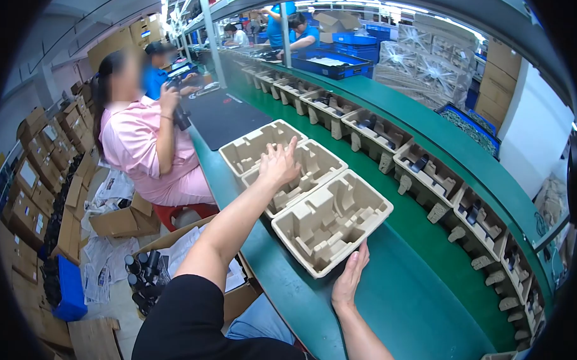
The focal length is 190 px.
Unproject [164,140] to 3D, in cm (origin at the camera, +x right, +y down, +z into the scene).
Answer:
(-47.5, -15.2, 62.2)

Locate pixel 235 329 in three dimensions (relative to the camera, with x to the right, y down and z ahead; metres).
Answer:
(-0.155, 0.438, 0.424)

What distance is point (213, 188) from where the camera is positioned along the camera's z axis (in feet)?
1.930

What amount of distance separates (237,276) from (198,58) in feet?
9.452

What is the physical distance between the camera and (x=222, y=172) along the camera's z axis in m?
0.634

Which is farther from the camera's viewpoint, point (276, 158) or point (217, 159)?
point (217, 159)

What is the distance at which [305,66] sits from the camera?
121.6cm

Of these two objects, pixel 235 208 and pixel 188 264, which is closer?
pixel 188 264

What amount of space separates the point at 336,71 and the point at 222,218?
114.2 cm

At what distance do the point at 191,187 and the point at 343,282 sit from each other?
0.772 metres

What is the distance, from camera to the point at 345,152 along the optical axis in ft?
2.216

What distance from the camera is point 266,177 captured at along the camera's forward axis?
404 mm

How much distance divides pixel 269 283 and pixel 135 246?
149.5 cm

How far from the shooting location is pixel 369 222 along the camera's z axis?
358 mm

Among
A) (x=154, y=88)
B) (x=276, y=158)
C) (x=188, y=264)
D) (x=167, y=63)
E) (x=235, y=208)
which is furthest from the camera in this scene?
(x=167, y=63)

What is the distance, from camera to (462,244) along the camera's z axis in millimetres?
365

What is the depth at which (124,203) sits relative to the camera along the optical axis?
3.689 feet

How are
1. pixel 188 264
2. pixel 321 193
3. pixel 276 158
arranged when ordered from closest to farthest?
pixel 188 264, pixel 321 193, pixel 276 158

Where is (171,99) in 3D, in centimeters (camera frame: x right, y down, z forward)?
(-47.8, -33.2, 64.0)

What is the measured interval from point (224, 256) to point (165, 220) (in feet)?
3.063

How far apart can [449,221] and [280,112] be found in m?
0.897

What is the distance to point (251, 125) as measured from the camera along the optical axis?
784mm

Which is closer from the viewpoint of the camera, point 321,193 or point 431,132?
point 321,193
